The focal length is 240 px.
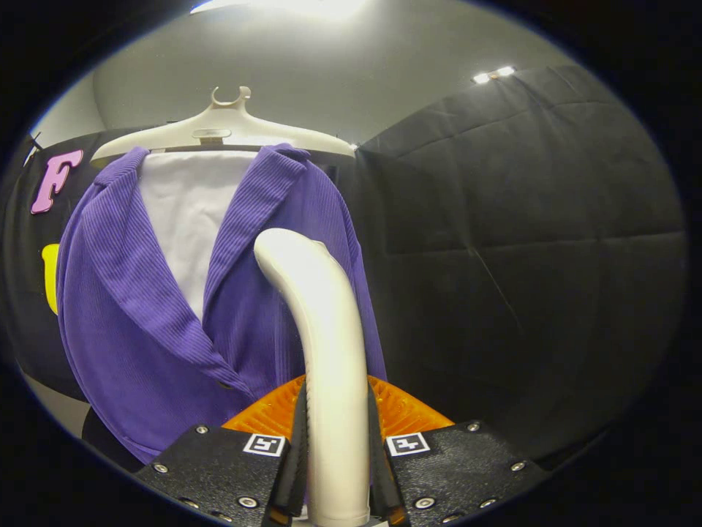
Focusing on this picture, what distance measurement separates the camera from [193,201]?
0.20 meters

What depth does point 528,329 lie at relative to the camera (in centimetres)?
39.5

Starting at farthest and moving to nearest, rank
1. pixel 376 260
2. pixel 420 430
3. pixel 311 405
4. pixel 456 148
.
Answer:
pixel 376 260 > pixel 456 148 > pixel 311 405 > pixel 420 430

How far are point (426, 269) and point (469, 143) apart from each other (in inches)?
17.61

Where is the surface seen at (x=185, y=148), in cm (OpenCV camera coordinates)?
(-20.0, -16.8, 21.0)

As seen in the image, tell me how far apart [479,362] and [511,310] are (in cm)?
16.9

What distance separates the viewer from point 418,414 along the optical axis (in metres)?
0.08

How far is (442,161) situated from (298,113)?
190.3 cm

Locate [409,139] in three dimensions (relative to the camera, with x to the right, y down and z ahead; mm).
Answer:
(220, -524, 755)

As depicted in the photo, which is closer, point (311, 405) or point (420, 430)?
point (420, 430)

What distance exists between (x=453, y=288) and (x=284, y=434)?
0.60m

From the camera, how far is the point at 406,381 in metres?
0.67

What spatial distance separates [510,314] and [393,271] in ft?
1.39

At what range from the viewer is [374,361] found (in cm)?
25.5

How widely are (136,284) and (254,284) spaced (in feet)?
0.36

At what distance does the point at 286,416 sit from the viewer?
0.268ft

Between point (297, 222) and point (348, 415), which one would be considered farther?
point (297, 222)

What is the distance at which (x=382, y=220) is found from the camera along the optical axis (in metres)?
0.87

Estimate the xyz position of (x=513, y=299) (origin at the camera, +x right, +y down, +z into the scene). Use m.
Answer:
(0.364, 0.087, 0.439)

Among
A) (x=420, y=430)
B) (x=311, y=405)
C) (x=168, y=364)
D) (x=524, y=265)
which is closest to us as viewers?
(x=420, y=430)

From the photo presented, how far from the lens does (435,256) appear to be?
64.8 cm

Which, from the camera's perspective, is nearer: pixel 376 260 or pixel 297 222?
pixel 297 222

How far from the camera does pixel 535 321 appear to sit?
0.38 meters
